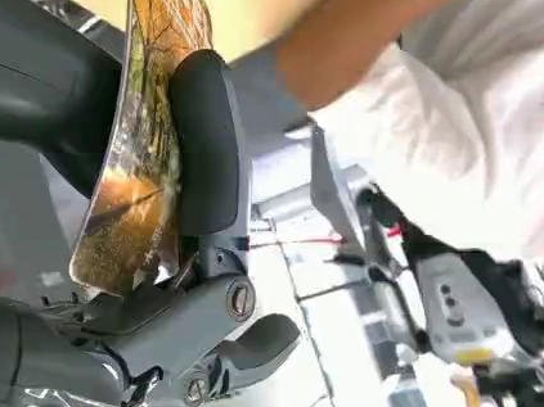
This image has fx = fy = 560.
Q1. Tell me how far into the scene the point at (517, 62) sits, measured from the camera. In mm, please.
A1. 692 millimetres.

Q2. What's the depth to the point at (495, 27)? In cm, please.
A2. 72.2 centimetres.

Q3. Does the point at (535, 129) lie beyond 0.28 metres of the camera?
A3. Yep.

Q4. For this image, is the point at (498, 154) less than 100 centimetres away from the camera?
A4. Yep.

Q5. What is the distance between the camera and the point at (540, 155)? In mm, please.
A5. 698 millimetres.

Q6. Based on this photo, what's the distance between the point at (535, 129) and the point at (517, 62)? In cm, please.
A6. 8.1 centimetres.

